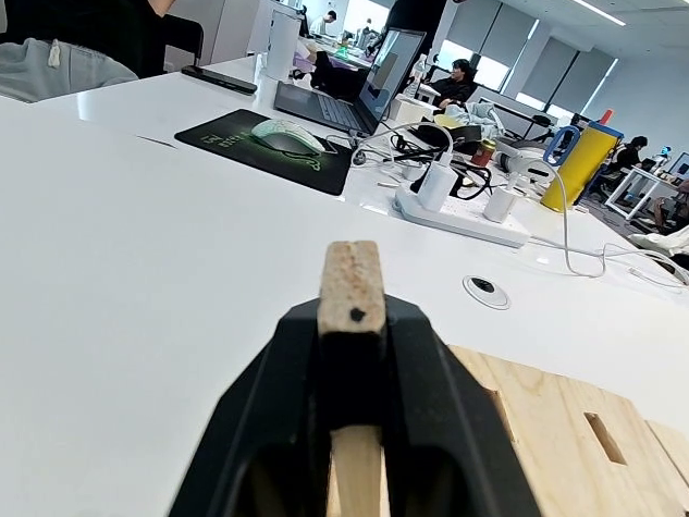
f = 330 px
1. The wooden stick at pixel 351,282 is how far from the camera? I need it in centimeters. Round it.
~7 centimeters
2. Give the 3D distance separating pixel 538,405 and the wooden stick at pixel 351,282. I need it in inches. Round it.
~9 inches
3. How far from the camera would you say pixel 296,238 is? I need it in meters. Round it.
~0.35 meters
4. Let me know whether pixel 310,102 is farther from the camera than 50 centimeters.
yes
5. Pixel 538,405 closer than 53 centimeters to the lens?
yes
